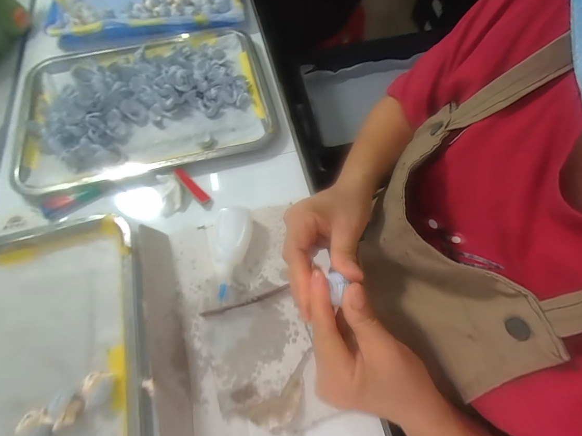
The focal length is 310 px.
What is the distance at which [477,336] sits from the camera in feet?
0.690

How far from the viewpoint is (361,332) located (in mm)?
220

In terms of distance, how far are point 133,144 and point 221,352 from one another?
12.05 inches

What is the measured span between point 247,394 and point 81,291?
0.703 feet

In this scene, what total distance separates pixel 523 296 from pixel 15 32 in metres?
0.767

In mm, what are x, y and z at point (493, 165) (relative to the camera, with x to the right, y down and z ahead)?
(148, -38, 222)

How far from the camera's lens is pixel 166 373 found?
0.284 meters

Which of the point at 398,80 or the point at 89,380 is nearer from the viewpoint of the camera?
the point at 89,380

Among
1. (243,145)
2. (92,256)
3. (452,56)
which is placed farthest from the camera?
(243,145)

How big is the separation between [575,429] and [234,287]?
29.0cm

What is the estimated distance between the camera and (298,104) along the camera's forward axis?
0.812m

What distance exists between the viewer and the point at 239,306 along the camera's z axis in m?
0.334

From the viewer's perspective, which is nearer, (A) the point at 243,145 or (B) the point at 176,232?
(B) the point at 176,232

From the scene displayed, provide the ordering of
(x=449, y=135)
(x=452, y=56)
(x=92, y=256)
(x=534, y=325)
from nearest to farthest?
(x=534, y=325) → (x=449, y=135) → (x=452, y=56) → (x=92, y=256)

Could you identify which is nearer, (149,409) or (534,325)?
(534,325)

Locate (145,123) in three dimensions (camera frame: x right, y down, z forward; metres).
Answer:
(-0.209, -0.136, 0.448)

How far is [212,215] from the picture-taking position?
1.287 feet

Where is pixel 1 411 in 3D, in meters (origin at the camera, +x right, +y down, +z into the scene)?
(-0.270, 0.181, 0.301)

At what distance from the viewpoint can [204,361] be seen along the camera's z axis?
1.038 feet

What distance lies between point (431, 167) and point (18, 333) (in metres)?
0.441

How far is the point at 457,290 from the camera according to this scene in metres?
0.226

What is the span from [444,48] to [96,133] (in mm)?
439

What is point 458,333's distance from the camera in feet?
0.726
